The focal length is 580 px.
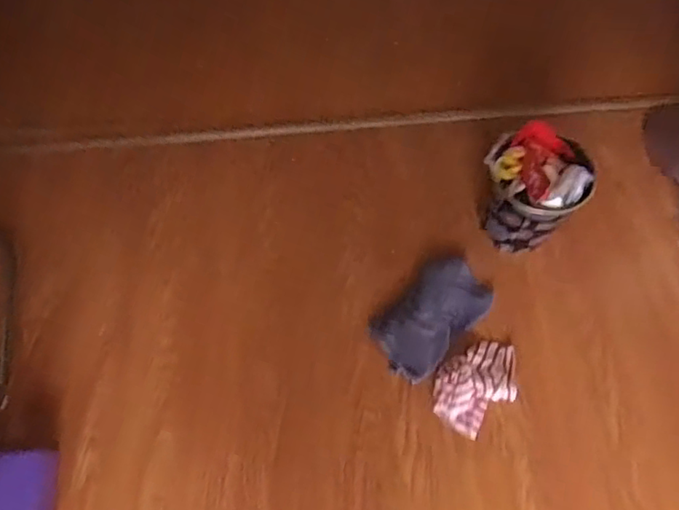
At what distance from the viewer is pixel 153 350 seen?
50.41 inches

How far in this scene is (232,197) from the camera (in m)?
1.479

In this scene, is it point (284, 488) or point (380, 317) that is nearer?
point (284, 488)

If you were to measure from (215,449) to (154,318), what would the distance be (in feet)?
1.100

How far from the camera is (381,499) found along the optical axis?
1.169m

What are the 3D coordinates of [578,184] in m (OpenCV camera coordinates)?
(0.479, -0.142, 1.199)

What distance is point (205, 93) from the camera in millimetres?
1873

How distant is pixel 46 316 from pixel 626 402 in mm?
1292

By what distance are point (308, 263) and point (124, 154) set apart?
55.1 cm

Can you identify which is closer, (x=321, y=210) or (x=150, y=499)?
(x=150, y=499)

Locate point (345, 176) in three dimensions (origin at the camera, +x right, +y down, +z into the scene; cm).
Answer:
(1.4, -20.9, 153.5)

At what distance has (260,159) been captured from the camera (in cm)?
149.8

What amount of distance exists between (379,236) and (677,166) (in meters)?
0.712

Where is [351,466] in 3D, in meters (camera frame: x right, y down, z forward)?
(0.022, 0.435, 1.197)

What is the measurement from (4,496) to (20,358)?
30.1 cm

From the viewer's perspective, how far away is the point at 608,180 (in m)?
1.397

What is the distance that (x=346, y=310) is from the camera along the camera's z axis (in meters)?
1.367

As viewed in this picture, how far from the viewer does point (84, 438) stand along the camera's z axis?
1.181m

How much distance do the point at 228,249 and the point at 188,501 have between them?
58.9 cm

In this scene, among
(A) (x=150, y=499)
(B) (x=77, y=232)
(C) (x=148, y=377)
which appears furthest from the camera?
(B) (x=77, y=232)

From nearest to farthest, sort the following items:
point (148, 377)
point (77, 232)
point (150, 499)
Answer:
point (150, 499) → point (148, 377) → point (77, 232)

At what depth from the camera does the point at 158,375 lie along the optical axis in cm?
125.7

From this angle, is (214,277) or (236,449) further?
(214,277)
